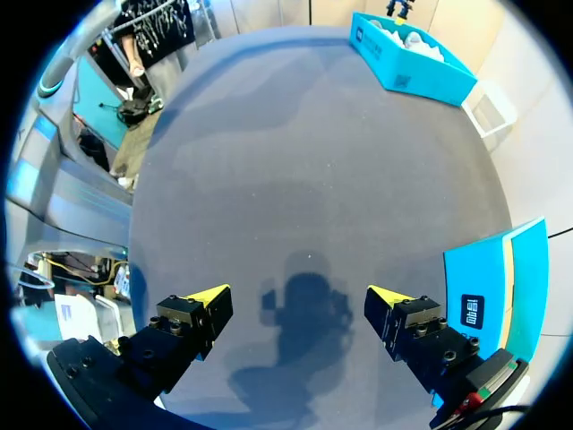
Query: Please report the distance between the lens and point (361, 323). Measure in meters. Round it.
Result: 0.25 meters
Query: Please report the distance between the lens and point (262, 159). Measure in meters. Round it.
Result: 0.32 meters
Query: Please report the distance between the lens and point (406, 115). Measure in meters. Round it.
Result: 0.34 meters
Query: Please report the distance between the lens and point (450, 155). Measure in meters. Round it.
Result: 0.31 meters
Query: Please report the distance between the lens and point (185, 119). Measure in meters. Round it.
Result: 0.37 meters
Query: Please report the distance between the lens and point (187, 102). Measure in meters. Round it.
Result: 0.39 meters
